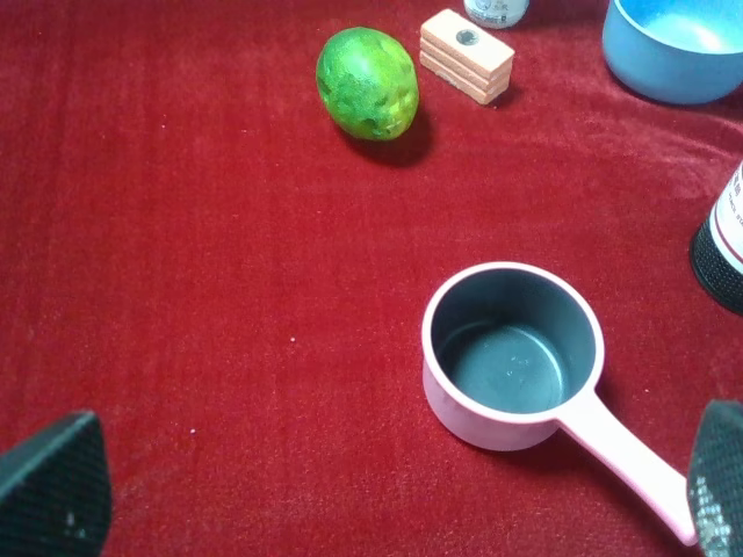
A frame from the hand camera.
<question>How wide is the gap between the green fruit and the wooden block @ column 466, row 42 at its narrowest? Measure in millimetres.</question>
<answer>46 mm.</answer>
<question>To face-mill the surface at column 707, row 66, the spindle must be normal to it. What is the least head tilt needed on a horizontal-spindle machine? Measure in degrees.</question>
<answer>4°.</answer>
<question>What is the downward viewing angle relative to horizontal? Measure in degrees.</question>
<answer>57°.</answer>
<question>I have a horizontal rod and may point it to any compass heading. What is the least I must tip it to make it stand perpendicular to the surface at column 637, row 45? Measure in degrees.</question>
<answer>3°.</answer>
